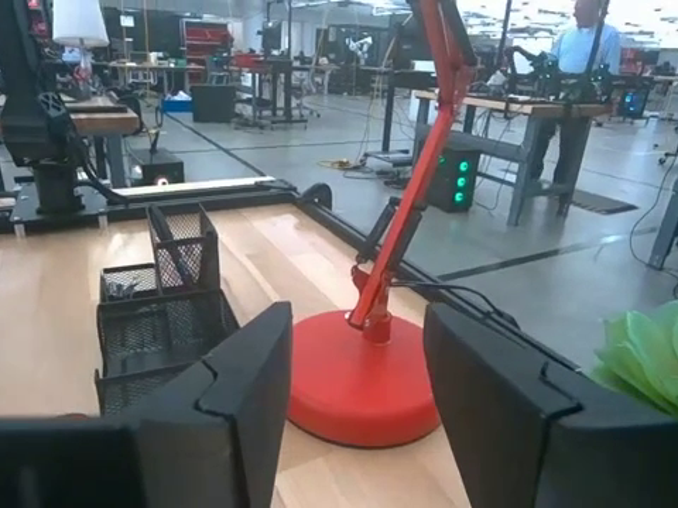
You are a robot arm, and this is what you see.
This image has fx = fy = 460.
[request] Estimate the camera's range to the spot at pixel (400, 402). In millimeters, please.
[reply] Roughly 326 millimeters from the viewpoint.
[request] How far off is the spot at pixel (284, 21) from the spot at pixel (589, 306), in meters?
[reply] Straight line: 3.896 meters.
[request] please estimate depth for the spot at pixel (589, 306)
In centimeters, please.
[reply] Maybe 230.4 centimeters.
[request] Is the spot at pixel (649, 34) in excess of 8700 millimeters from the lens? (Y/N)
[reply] N
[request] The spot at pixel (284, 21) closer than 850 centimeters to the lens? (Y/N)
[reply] Y
